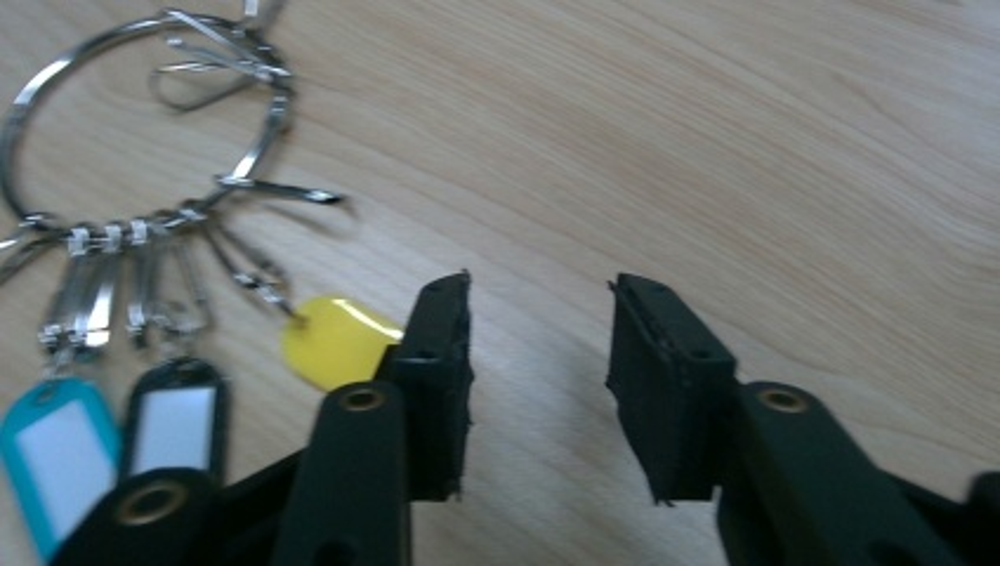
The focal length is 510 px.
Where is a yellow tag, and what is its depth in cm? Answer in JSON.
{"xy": [336, 340], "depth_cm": 12.6}
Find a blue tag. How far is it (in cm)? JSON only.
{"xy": [45, 444], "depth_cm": 11.3}
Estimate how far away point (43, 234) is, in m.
0.137
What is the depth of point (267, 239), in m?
0.140
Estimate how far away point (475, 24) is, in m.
0.175
